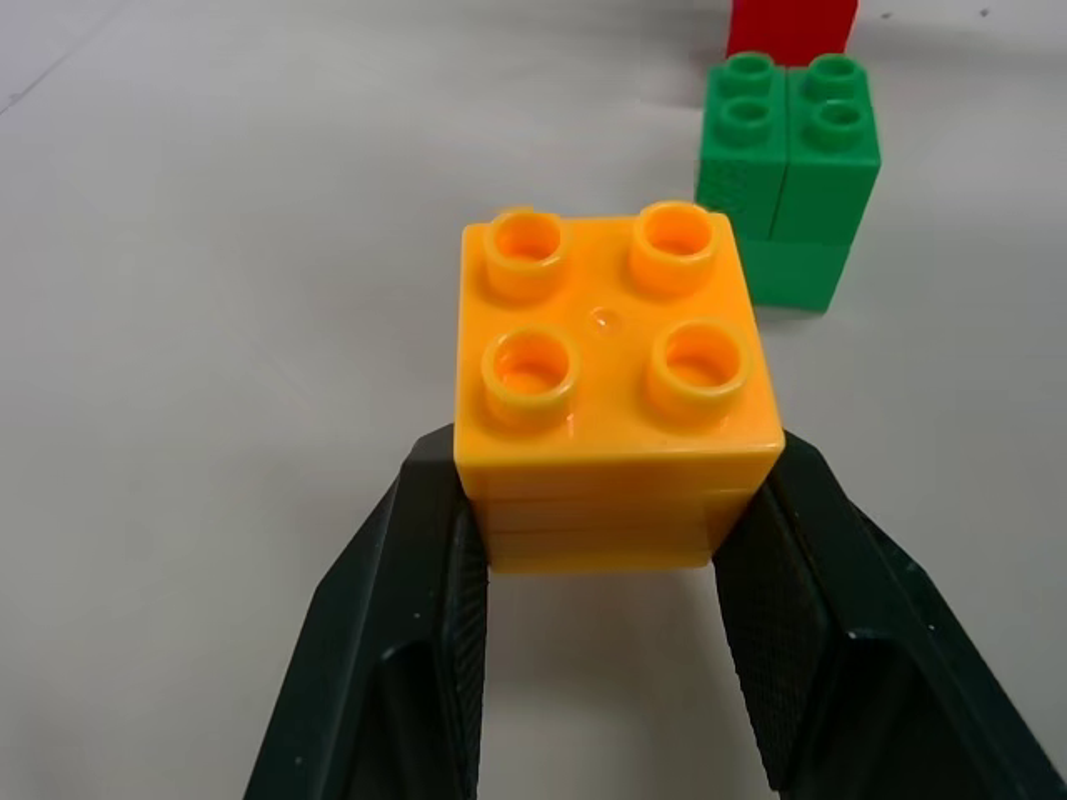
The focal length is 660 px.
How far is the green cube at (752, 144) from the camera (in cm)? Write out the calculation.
Real size: about 1.6 cm
Endpoints: (703, 139), (786, 148)
Apparent size = sqrt((786 - 703)^2 + (148 - 139)^2) = 83 px
Distance from the camera = focal length * real size / apparent size = 660 * 1.6 / 83 = 12.7 cm
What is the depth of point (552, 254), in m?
0.076
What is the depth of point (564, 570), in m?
0.089
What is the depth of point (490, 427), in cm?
6.9
